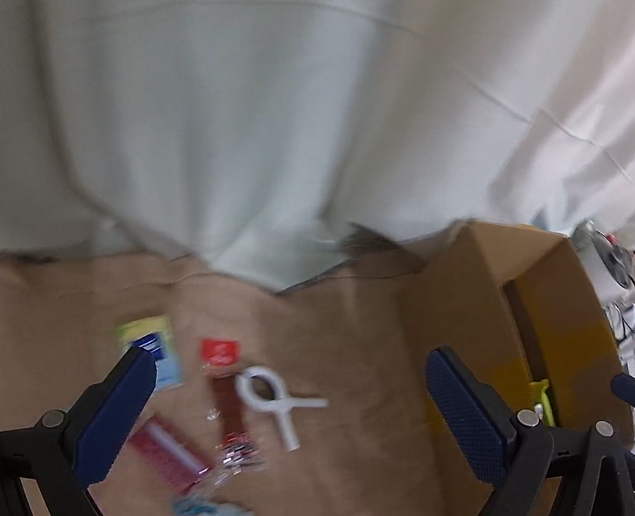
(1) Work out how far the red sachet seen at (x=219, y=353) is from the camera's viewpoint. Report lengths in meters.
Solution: 0.304 m
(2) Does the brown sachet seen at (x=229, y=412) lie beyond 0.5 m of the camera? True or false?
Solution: false
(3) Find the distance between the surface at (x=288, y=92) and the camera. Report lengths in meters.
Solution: 0.225 m
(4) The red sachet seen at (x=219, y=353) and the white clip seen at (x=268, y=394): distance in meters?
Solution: 0.064 m
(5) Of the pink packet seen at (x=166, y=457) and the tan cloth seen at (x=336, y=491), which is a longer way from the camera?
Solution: the tan cloth
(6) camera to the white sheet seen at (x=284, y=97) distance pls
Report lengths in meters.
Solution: 0.228 m
